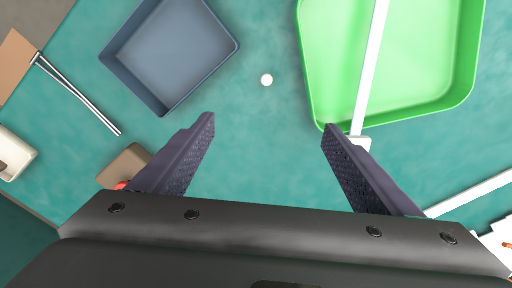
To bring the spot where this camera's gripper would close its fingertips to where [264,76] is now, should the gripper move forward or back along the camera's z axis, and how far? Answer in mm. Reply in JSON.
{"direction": "forward", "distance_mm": 253}

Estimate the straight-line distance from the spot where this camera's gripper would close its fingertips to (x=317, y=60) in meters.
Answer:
0.315

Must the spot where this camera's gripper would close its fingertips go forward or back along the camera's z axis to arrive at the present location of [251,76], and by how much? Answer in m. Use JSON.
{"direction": "forward", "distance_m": 0.271}

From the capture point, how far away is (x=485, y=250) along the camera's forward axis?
69mm

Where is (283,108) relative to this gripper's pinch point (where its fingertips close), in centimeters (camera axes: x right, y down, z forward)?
(5.0, -6.7, 29.8)

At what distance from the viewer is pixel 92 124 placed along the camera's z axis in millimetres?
538

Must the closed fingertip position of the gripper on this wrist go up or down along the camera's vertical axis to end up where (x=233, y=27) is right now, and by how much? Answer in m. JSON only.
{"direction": "up", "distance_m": 0.216}

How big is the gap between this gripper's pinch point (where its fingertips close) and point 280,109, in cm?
31.0

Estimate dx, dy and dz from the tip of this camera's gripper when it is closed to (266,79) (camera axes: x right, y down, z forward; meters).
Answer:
(0.010, -0.120, 0.253)

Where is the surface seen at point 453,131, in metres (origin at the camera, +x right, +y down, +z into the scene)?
(0.455, -0.029, 0.515)

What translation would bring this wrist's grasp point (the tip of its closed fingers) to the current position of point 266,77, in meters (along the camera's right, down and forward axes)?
(0.010, -0.124, 0.253)

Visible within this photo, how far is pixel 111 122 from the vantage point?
520mm

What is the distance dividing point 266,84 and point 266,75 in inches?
0.71

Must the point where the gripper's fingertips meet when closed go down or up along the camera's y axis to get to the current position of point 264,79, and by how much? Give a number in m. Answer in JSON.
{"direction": "up", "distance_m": 0.120}

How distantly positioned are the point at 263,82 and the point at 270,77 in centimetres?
1.7

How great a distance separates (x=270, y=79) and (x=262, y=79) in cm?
1.7

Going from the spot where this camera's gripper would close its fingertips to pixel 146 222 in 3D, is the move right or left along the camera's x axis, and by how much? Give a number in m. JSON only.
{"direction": "left", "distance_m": 0.045}

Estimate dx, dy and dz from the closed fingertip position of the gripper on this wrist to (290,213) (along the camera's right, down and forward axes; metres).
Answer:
(0.000, 0.037, -0.132)

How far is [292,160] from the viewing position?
1.842 ft

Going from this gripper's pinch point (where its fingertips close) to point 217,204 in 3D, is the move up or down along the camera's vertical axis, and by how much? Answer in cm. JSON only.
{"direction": "down", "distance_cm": 3.4}
